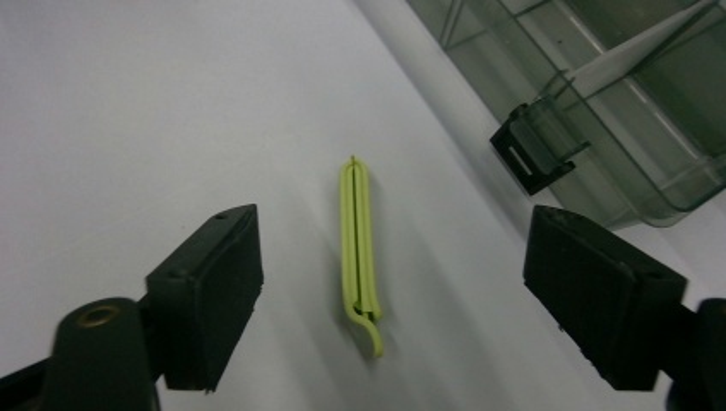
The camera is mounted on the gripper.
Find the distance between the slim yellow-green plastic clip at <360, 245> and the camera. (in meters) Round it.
0.12
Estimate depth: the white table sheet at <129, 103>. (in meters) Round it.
0.15
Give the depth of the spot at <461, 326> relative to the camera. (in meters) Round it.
0.13
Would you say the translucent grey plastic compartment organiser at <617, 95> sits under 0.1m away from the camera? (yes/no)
no
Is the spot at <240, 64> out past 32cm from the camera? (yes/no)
no
